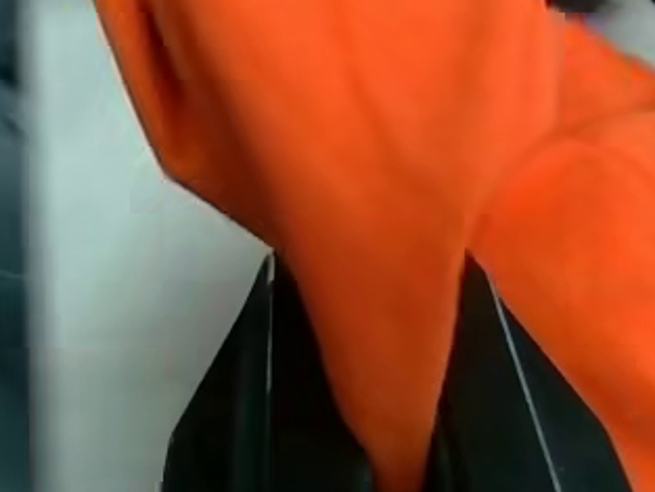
(1) Estimate the depth separation of pixel [603, 365] relative to pixel [365, 7]. Roughly is fine.
Solution: 2cm
(2) Depth of pixel [645, 183] from the viewer?
[A] 25cm [B] 11cm
Solution: [B]
(3) Depth estimate for pixel [216, 21], please.
[A] 7cm [B] 14cm [C] 27cm [D] 4cm
Solution: [A]
(4) In this picture, how far from the camera is pixel [547, 417]?
[A] 21cm [B] 6cm [C] 12cm [D] 3cm
Solution: [B]
(5) I want to know how far pixel [425, 158] is from the camera.
[A] 7cm [B] 12cm
Solution: [A]
(6) If you stretched a string from pixel [603, 365] straight to pixel [314, 384], how long would it be?
[A] 10cm [B] 2cm [C] 5cm [D] 1cm
Solution: [C]
